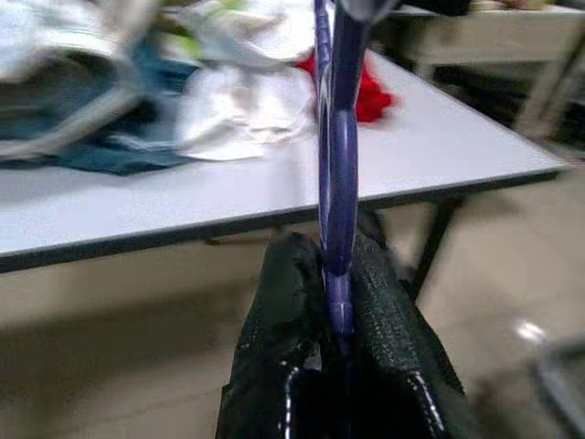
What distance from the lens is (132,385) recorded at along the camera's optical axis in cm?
90.6

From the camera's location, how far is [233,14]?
15.42 inches

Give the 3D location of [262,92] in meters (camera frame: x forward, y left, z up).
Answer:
(0.378, 0.032, 0.126)

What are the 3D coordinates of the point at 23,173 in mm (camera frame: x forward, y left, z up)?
(308, 227, 36)

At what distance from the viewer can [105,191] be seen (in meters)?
0.295

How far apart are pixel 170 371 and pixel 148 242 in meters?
0.787

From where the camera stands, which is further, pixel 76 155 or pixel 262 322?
pixel 76 155

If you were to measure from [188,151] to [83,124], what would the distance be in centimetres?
8.6

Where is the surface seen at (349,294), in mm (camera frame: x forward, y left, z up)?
(69, -10, -15)

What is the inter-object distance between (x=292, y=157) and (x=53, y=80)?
0.203 meters

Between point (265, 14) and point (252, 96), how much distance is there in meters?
0.099

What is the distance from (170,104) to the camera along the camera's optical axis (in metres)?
0.364

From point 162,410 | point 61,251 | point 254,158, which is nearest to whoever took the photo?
point 61,251

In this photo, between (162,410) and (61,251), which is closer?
(61,251)

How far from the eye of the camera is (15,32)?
28.8 cm

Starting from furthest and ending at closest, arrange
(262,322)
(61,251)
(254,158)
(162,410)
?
(162,410)
(254,158)
(61,251)
(262,322)

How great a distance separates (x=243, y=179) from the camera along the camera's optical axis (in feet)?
1.048

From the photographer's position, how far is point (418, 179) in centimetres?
34.3

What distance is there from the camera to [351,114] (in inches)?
2.58

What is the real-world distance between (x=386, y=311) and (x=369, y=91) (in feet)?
1.299

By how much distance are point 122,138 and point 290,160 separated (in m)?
0.148

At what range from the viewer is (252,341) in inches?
2.44

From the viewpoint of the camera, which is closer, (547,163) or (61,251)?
(61,251)
